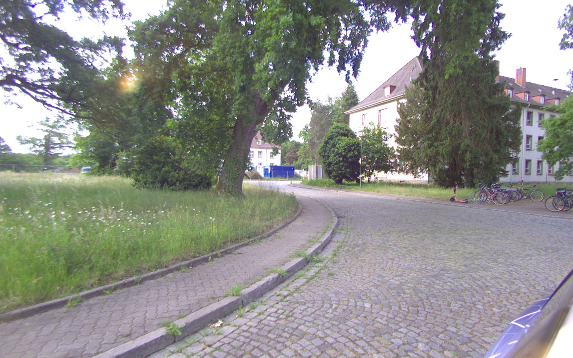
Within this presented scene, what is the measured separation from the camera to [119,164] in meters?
35.8

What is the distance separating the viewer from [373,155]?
3238cm

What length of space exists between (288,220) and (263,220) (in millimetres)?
1094

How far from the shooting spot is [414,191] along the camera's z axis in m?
22.2

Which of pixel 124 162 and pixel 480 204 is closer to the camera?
pixel 480 204

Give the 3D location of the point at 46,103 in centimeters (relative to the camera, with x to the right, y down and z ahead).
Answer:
(-1602, -474, 2011)

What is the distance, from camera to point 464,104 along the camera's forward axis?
2260 cm

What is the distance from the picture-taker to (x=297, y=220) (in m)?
9.24

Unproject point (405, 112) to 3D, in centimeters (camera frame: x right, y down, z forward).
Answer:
(1144, -566, 2770)

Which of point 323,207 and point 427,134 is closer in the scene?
point 323,207

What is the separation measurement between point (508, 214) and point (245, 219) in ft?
33.8

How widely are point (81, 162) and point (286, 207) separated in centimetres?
3895

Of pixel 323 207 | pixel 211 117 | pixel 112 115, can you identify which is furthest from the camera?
pixel 112 115

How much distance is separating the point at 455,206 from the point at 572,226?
560 centimetres

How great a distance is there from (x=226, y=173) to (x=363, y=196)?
34.4 feet

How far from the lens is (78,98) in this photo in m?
18.0

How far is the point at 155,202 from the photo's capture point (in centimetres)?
935

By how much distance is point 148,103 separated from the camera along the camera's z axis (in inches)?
415

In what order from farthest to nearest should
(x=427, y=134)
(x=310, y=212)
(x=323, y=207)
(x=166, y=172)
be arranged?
(x=427, y=134)
(x=166, y=172)
(x=323, y=207)
(x=310, y=212)

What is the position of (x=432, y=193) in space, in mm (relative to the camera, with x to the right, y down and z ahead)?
(10557, 1187, 20867)

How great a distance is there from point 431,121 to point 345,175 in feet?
31.9

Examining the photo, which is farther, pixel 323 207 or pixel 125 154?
pixel 125 154

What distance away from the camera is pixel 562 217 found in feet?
35.9
